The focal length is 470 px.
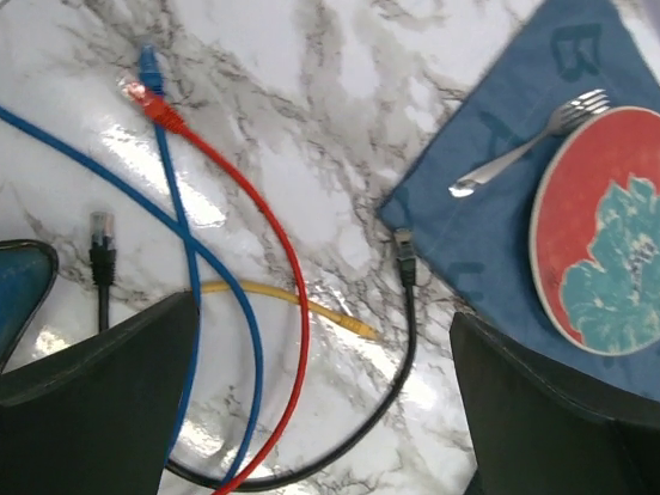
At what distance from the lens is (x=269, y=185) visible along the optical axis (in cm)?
31.8

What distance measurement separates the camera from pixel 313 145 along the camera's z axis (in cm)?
32.7

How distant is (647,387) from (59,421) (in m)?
0.53

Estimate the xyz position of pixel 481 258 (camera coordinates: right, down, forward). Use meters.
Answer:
(0.119, 0.009, 0.366)

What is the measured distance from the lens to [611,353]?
39.9 cm

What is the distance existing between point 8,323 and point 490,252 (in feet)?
1.06

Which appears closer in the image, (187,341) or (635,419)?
(635,419)

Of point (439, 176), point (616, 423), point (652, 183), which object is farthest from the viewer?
point (652, 183)

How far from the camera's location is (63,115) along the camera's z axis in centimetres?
27.5

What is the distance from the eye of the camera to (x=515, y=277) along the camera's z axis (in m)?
0.38

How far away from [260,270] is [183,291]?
0.169ft

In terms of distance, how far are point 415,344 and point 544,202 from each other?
0.15 m

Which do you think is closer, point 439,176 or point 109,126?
point 109,126

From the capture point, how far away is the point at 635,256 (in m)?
0.42

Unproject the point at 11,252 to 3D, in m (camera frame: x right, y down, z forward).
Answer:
(-0.162, 0.003, 0.239)

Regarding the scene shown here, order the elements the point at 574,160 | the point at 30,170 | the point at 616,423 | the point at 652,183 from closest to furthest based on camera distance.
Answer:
the point at 616,423, the point at 30,170, the point at 574,160, the point at 652,183

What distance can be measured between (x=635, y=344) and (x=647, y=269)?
0.237ft

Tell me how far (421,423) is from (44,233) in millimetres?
300

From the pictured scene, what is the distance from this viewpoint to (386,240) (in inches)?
13.83

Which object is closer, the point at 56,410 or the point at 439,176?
the point at 56,410

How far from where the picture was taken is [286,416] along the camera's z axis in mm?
322

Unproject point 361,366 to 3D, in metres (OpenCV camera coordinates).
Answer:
(0.024, 0.090, 0.351)

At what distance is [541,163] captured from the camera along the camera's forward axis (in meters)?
0.38
